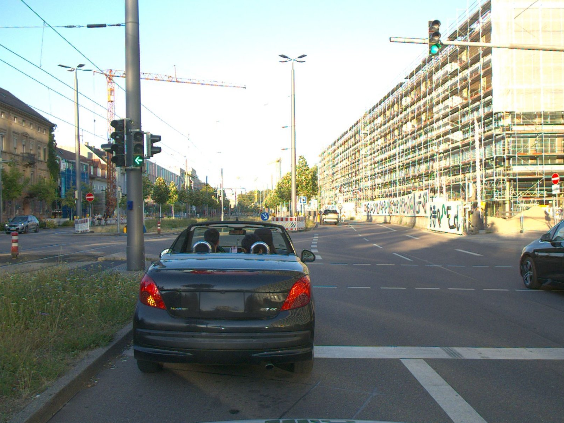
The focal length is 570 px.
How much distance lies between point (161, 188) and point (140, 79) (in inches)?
2125

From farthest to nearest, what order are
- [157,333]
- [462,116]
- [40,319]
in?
[462,116] > [40,319] > [157,333]

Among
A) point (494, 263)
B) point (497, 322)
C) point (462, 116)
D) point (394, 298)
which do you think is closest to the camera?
point (497, 322)

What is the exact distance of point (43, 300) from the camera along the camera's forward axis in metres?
7.65

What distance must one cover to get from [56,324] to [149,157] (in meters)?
7.54

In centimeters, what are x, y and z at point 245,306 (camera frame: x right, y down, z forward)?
(-31, 78, 486)

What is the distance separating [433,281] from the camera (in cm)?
1272

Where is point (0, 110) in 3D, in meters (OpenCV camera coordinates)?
(-34.65, -11.89, 69.82)

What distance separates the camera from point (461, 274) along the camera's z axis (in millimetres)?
14239

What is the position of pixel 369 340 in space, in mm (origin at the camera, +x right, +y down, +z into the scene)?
(1058, 1475, 6852)

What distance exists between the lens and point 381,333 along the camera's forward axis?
285 inches

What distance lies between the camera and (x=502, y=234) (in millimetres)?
34305

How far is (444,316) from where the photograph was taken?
28.0 feet

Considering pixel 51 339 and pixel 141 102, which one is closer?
pixel 51 339

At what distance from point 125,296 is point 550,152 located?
53.9 meters

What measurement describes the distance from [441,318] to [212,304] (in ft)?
15.0

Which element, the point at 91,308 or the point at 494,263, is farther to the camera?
the point at 494,263

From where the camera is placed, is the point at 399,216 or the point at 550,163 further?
the point at 399,216

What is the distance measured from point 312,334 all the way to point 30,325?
11.4 ft

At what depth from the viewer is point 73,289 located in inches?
328

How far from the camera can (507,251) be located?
75.8 feet

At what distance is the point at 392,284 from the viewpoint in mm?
12022

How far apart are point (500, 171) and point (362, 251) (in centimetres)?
3647
